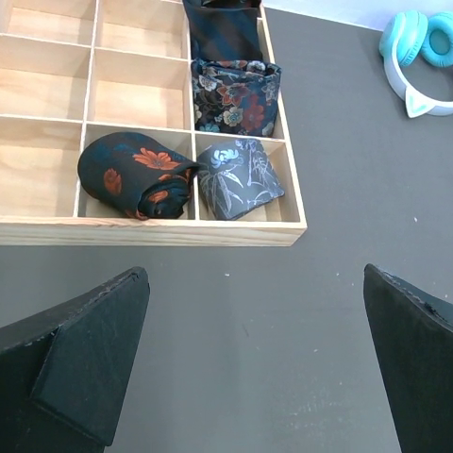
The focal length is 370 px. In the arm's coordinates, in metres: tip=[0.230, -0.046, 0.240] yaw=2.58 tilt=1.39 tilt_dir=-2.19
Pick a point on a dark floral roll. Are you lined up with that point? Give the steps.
Dark floral roll: pixel (235, 93)
Going straight down, the gripper lands at: (190, 363)
Error right in the picture ≈ 0.015 m
Error up in the picture ≈ 0.262 m
Picture right, in the arm's axes = (cos(yaw), sin(yaw)) = (cos(2.58), sin(2.58)) = (-0.846, 0.533)
Picture up, in the arm's axes = (-sin(yaw), cos(yaw)) = (-0.533, -0.846)
Move = error right × picture right + error up × picture up = 0.015 × (-0.846, 0.533) + 0.262 × (-0.533, -0.846) = (-0.152, -0.214) m
Target = tip + move = (0.230, -0.046) + (-0.152, -0.214) = (0.078, -0.260) m
Distance to move = √((-0.152)² + (-0.214)²) = 0.262 m
Lined up (within 0.02 m)? 0.262 ≥ 0.02, so no
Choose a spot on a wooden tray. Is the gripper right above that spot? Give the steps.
Wooden tray: pixel (46, 75)
Going straight down, the gripper lands at: (190, 363)
Error right in the picture ≈ -0.197 m
Error up in the picture ≈ 0.305 m
Picture right, in the arm's axes = (cos(yaw), sin(yaw)) = (cos(2.58), sin(2.58)) = (-0.846, 0.533)
Picture up, in the arm's axes = (-sin(yaw), cos(yaw)) = (-0.533, -0.846)
Move = error right × picture right + error up × picture up = -0.197 × (-0.846, 0.533) + 0.305 × (-0.533, -0.846) = (0.004, -0.363) m
Target = tip + move = (0.230, -0.046) + (0.004, -0.363) = (0.234, -0.409) m
Distance to move = √(0.004² + (-0.363)²) = 0.363 m
Lined up (within 0.02 m)? 0.363 ≥ 0.02, so no
